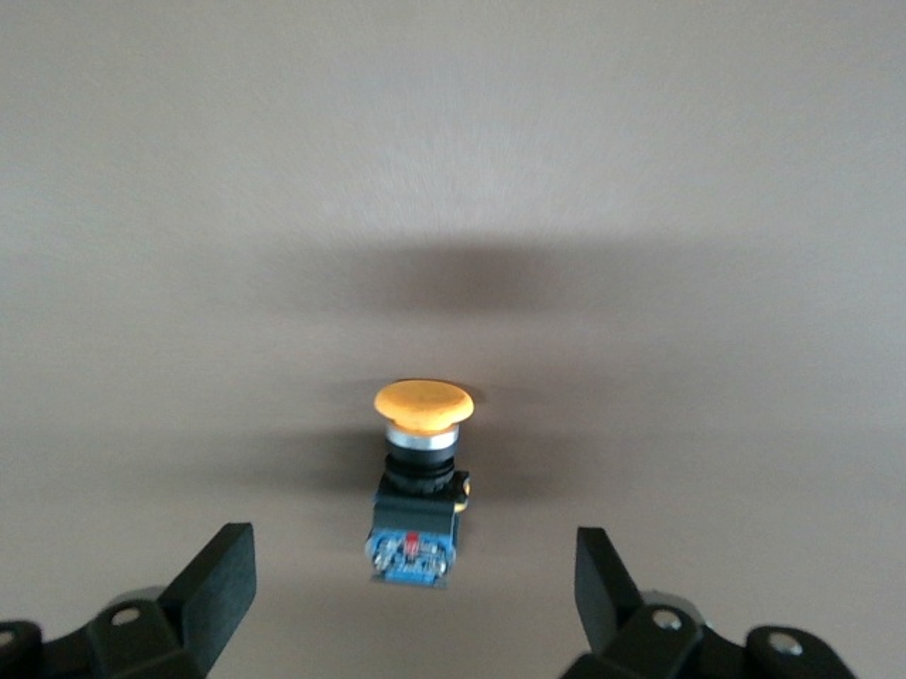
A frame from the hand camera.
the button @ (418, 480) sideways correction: 0.4cm left
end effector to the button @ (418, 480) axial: 5.2cm
